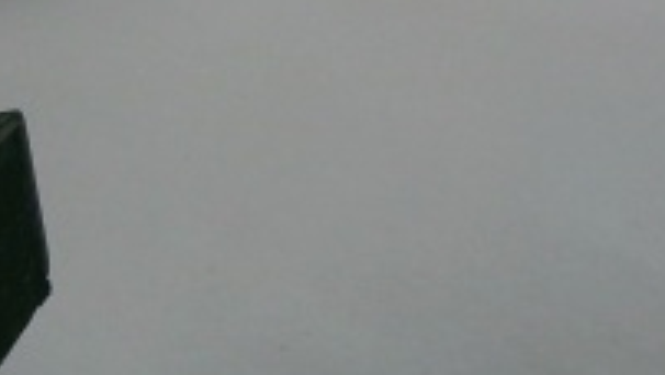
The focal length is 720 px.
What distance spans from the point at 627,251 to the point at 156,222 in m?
0.126

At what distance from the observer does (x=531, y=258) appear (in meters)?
0.184

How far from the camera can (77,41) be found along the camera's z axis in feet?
0.903

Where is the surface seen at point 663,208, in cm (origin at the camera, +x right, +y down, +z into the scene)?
(9.1, 0.6, 19.6)

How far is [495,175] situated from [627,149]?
0.043 metres

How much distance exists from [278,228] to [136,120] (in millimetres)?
71

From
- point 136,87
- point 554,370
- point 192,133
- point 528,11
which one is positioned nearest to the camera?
point 554,370

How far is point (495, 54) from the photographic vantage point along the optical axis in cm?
25.9

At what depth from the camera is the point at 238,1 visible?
0.296 m

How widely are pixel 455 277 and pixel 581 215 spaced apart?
0.043 meters

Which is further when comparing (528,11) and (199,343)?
(528,11)

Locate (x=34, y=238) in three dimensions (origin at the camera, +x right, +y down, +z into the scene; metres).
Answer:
(-0.036, 0.006, 0.088)

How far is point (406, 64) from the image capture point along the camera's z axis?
10.07 inches

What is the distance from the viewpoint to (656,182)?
203 millimetres

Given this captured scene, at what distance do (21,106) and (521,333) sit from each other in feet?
0.587

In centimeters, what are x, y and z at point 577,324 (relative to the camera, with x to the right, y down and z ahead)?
(5.8, 3.2, 16.8)

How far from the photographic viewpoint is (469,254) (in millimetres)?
185

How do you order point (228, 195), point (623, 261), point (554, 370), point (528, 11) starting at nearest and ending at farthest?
point (554, 370), point (623, 261), point (228, 195), point (528, 11)

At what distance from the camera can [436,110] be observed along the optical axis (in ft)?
0.766

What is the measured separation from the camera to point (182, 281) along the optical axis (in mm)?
183

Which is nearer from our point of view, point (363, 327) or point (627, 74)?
point (363, 327)

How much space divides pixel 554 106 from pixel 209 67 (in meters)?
0.121

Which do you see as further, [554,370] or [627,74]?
[627,74]
